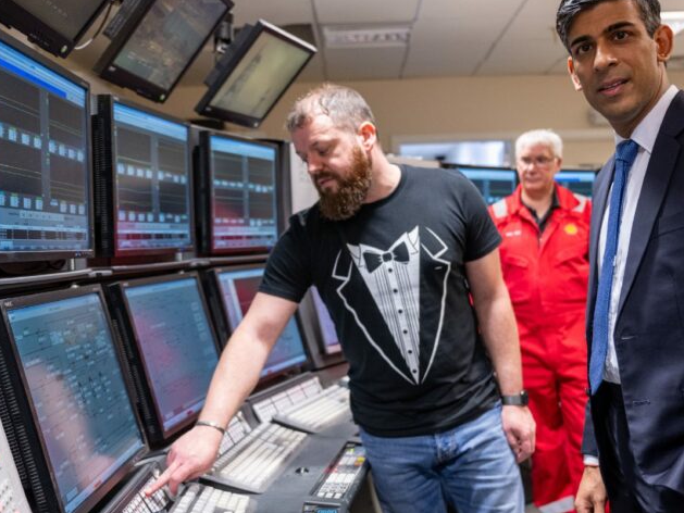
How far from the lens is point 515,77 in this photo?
6665 mm

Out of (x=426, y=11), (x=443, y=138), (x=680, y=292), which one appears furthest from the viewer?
(x=443, y=138)

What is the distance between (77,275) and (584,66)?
3.26ft

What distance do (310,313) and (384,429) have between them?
3.12 ft

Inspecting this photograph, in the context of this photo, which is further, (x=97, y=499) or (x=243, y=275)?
(x=243, y=275)

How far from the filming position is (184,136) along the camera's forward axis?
69.0 inches

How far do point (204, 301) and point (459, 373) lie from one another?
74cm

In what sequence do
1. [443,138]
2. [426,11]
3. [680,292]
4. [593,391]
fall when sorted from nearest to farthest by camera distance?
1. [680,292]
2. [593,391]
3. [426,11]
4. [443,138]

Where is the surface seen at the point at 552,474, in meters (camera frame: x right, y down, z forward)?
(0.83, 0.86, 2.47)

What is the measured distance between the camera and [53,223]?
3.66ft

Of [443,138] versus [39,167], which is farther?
[443,138]

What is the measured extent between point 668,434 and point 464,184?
28.7 inches

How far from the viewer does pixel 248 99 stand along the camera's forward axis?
2280mm

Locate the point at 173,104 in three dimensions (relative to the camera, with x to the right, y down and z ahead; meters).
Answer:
(-1.78, -1.61, 6.62)

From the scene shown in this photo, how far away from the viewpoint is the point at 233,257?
2014 mm

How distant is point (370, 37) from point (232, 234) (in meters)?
3.75

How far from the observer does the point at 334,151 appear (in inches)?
54.7

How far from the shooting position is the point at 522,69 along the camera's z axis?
6380 millimetres

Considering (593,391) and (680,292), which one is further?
(593,391)

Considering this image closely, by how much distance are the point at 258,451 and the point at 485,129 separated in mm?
5715

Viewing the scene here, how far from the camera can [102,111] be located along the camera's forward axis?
1382 mm

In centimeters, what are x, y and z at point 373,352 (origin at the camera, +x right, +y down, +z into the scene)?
(7, 22, 141)

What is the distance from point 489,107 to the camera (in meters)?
6.68
